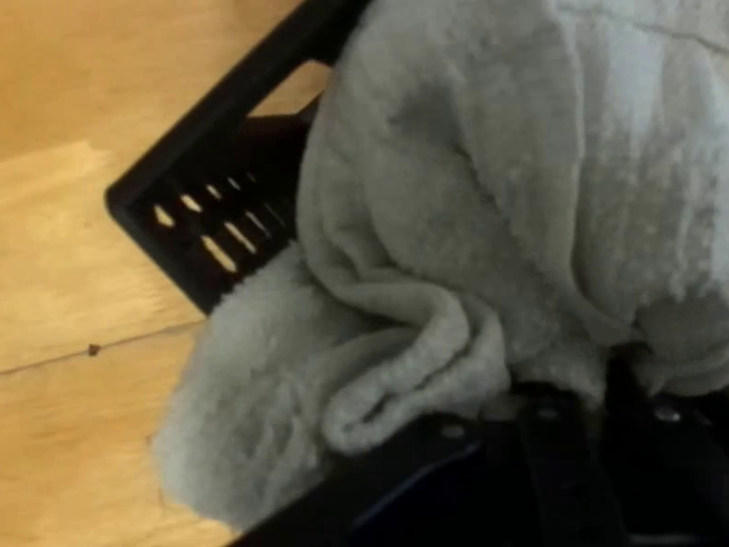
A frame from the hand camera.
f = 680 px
Could you tell me how far apart the spot at (316, 393) and the spot at (432, 309) really are? (in inches) Roughly is fine. Just the number.
1
Find the depth of the spot at (328, 488). (in inches) Roughly is fine. Just the number.
4
distance camera the spot at (567, 378)
(in inches) Roughly is fine. Just the number.
5
Does the gap between the lens and the spot at (722, 34) exceed 11 in? Write 1 for yes and 0 for no.
0
Is the spot at (432, 309) more distant from the camera than 7 in? Write 1 for yes and 0 for no.
0
